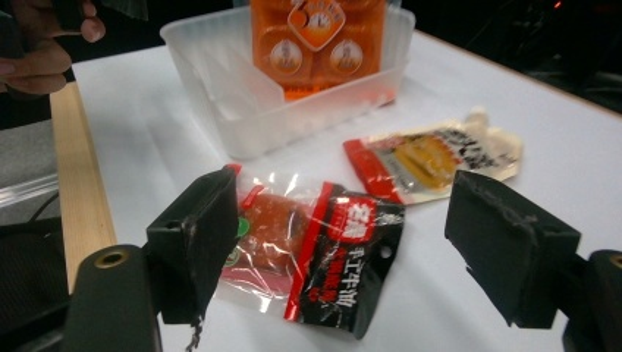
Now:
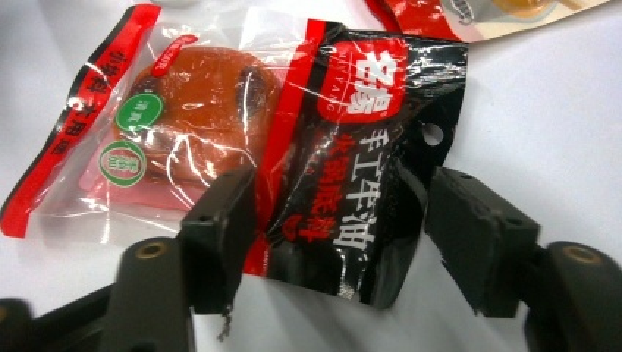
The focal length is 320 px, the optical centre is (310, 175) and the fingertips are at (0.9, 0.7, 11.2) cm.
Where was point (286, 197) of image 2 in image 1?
[310, 279]
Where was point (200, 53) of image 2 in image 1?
[267, 198]
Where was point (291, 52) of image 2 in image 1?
[315, 200]
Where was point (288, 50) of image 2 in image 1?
[313, 199]
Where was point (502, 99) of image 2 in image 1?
[422, 236]
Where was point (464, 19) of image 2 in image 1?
[405, 191]
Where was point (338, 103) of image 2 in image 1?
[338, 230]
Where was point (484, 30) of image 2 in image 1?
[415, 197]
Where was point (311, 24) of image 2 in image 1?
[325, 185]
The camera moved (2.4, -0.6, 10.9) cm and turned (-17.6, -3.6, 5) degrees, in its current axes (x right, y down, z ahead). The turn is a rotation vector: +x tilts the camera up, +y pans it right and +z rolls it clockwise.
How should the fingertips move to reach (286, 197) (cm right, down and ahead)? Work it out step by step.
In image 1: (310, 279)
Lens distortion: small
Corrected for the turn = (310, 279) rotated by (17.6, 3.6, -5) degrees = (334, 176)
Parallax in x = 334 − 286 = 48 px
Pixels from centre = 334 − 310 = 24 px
Depth = (focal length × move right − pixels from centre × move ahead) ÷ parallax = (320 × 2.4 − 24 × 10.9) ÷ 48 = (768 − 261.6) ÷ 48 = 506.4 ÷ 48 = 10.5 cm
Right of the camera = (x − centre x) × depth ÷ focal length = (286 − 310) × 10.5 ÷ 320 = -0.8 cm
Down from the camera = (y − centre y) × depth ÷ focal length = (197 − 175) × 10.5 ÷ 320 = 0.7 cm
From the fingertips = (right, down, depth) − fingertips = (-0.8, 0.7, 10.5) − (0.9, 0.7, 11.2) = (-1.7, 0.0, -0.7) cm
If I closed now, would that point be between the fingertips? yes
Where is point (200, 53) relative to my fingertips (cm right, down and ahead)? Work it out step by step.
In image 1: (267, 198)
Lens distortion: small
Corrected for the turn = (267, 198) rotated by (17.6, 3.6, -5) degrees = (285, 101)
Parallax in x = 285 − 200 = 85 px
Pixels from centre = 285 − 310 = -25 px
Depth = (focal length × move right − pixels from centre × move ahead) ÷ parallax = (320 × 2.4 − (-25) × 10.9) ÷ 85 = (768 − (-272.5)) ÷ 85 = 1040.5 ÷ 85 = 12.2 cm
Right of the camera = (x − centre x) × depth ÷ focal length = (200 − 310) × 12.2 ÷ 320 = -4.2 cm
Down from the camera = (y − centre y) × depth ÷ focal length = (53 − 175) × 12.2 ÷ 320 = -4.7 cm
From the fingertips = (right, down, depth) − fingertips = (-4.2, -4.7, 12.2) − (0.9, 0.7, 11.2) = (-5.1, -5.4, 1.0) cm
If I closed now, would that point be between the fingertips? no
